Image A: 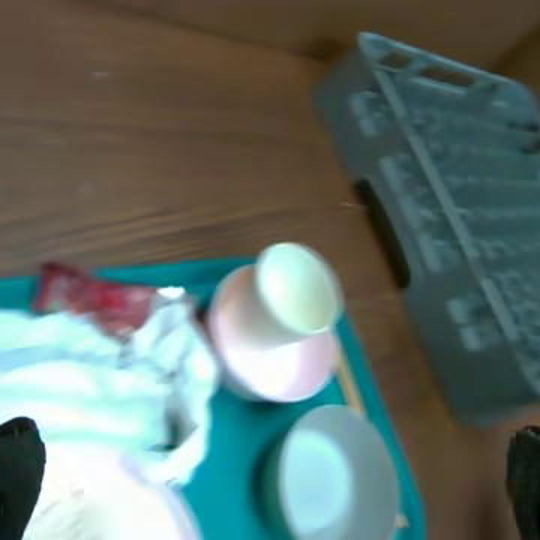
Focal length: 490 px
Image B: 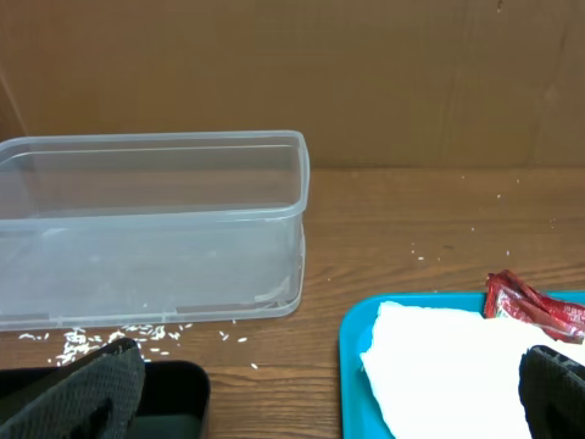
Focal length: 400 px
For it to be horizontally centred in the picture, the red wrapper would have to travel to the left.
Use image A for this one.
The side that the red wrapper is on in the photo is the left.
